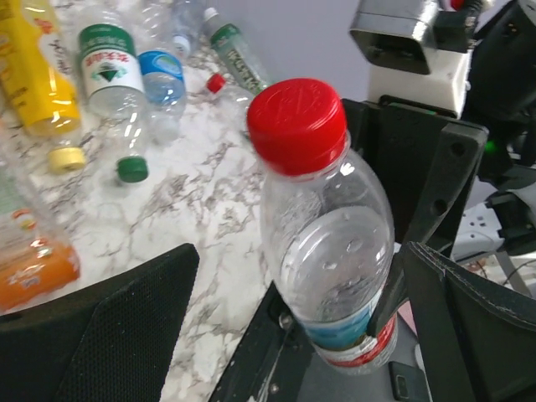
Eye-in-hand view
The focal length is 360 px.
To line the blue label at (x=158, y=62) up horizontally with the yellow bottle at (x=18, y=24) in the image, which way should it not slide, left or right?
Right
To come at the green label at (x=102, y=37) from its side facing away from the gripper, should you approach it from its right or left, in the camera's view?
Left
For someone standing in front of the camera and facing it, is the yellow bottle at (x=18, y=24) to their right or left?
Right
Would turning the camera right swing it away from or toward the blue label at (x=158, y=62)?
Away from
